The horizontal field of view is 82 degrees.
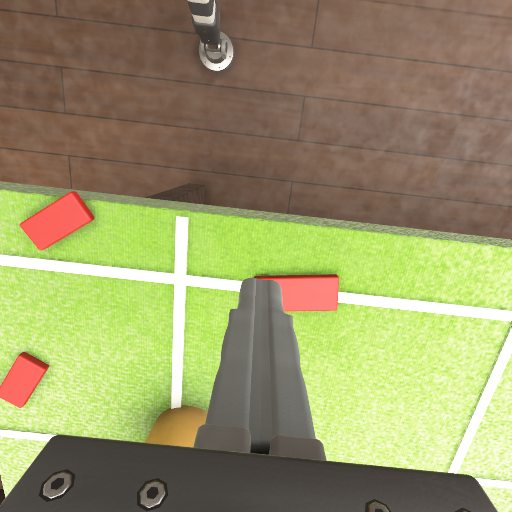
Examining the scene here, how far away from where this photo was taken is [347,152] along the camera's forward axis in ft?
2.939

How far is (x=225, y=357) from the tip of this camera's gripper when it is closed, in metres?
0.072

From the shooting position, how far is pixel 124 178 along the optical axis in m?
0.934

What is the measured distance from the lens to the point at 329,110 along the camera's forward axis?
0.861 metres

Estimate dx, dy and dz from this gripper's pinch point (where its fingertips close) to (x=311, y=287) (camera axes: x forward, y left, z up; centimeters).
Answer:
(8.0, -4.4, -0.6)

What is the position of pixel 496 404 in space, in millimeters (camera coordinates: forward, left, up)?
(290, -237, -146)

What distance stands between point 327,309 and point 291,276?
43 mm

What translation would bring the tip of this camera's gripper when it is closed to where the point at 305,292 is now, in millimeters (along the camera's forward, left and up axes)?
(81, -39, -10)

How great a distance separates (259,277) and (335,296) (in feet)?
0.217

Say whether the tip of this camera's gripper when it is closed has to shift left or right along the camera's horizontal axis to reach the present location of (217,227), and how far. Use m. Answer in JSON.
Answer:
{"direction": "left", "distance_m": 0.034}

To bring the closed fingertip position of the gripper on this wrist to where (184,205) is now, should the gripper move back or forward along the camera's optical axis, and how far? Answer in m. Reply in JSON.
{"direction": "forward", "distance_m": 0.090}

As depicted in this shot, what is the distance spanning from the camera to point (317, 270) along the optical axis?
25.0 cm

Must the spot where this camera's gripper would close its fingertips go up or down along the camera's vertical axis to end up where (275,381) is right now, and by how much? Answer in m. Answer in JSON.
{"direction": "down", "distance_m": 0.017}

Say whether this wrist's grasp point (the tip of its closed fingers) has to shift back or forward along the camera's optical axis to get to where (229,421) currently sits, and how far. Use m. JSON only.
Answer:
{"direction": "back", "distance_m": 0.094}

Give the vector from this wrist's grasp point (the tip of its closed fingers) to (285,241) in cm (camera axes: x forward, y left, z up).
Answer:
(7.6, -2.2, 3.3)

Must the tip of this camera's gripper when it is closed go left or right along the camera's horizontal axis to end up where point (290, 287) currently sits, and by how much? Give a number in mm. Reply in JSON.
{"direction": "right", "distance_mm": 27}

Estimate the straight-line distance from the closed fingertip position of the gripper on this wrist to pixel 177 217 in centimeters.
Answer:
10.8

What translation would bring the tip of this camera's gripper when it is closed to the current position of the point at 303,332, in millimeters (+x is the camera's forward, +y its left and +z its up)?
(103, -41, -49)

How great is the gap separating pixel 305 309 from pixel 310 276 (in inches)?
1.18

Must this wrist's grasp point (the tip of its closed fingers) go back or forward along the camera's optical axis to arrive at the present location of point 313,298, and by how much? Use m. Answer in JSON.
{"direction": "forward", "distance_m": 0.083}
